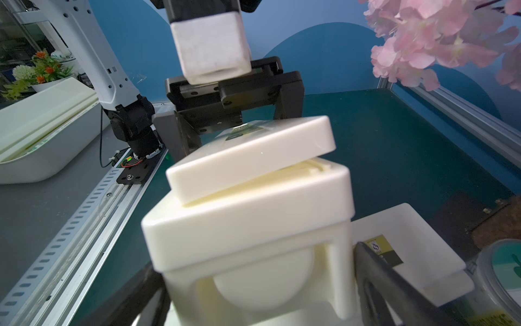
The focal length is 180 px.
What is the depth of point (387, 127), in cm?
50.9
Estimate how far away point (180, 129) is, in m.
0.14
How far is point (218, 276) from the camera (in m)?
0.07
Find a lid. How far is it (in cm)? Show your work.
Location: (253, 158)
Endpoints: (168, 180), (330, 122)
Size in the image = sqrt((330 - 168)**2 + (180 - 122)**2) = 172 px
Actual size ~ 6.3 cm
Distance from the camera = focal length * actual size / size in the image = 180 * 6.3 / 172 = 6.6 cm
